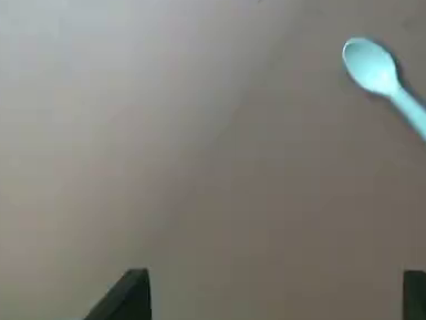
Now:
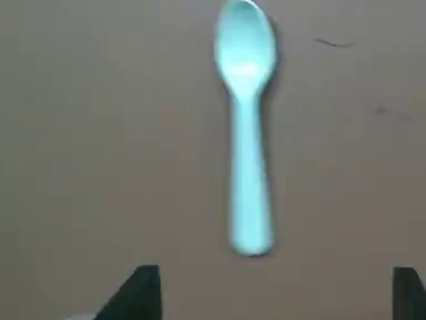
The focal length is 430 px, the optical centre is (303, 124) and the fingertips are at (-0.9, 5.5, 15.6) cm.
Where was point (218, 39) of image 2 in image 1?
[354, 74]
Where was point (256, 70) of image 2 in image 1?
[388, 72]
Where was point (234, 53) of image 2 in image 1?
[369, 74]
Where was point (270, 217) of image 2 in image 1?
out of view
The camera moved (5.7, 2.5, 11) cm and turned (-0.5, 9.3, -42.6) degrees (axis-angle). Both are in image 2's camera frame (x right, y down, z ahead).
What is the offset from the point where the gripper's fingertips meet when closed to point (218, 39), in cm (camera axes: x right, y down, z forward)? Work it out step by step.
Match in image 1: (354, 74)
Lens distortion: small
Without the rotation = (354, 74) rotated by (0.5, -9.3, 42.6) degrees = (312, 94)
Shift in x = 312 - 218 = 94 px
Pixels from centre = 312 - 303 = 9 px
Depth = (focal length * move right - pixels from centre * move ahead) / shift = (430 * 5.7 - 9 * 11) / 94 = (2451 - 99) / 94 = 2352 / 94 = 25.0 cm
Right of the camera = (x - centre x) * depth / focal length = (218 - 303) * 25.0 / 430 = -4.9 cm
Down from the camera = (y - centre y) * depth / focal length = (39 - 124) * 25.0 / 430 = -4.9 cm
Offset = (right, down, depth) - fingertips = (-4.9, -4.9, 25.0) - (-0.9, 5.5, 15.6) = (-4.0, -10.4, 9.4) cm
Is that point where the fingertips would close? no
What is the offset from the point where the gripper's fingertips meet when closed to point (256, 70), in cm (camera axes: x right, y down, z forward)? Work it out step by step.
Match in image 1: (388, 72)
Lens distortion: small
Without the rotation = (388, 72) rotated by (0.5, -9.3, 42.6) degrees = (337, 115)
Shift in x = 337 - 256 = 81 px
Pixels from centre = 337 - 303 = 34 px
Depth = (focal length * move right - pixels from centre * move ahead) / shift = (430 * 5.7 - 34 * 11) / 81 = (2451 - 374) / 81 = 2077 / 81 = 25.6 cm
Right of the camera = (x - centre x) * depth / focal length = (256 - 303) * 25.6 / 430 = -2.8 cm
Down from the camera = (y - centre y) * depth / focal length = (70 - 124) * 25.6 / 430 = -3.2 cm
Offset = (right, down, depth) - fingertips = (-2.8, -3.2, 25.6) - (-0.9, 5.5, 15.6) = (-1.9, -8.7, 10.0) cm
Is that point where the fingertips would close? no
